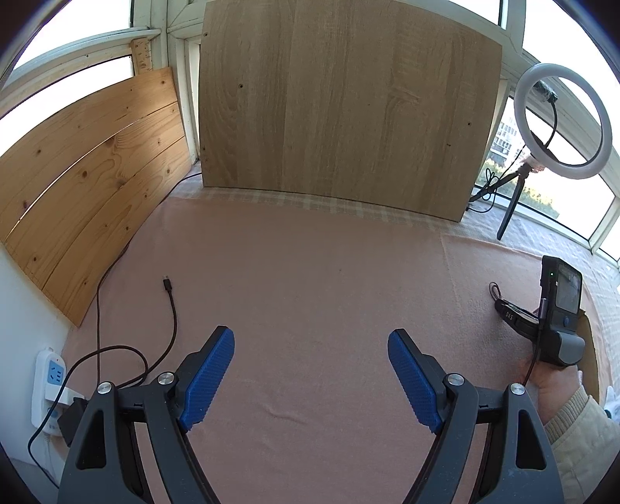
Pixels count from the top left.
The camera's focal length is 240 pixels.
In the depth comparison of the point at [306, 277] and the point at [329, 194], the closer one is the point at [306, 277].
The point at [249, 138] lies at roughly 15 inches from the camera.
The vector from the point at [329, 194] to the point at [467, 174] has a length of 11 inches.
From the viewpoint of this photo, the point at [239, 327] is 10 inches away.
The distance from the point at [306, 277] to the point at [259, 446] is 9 inches.
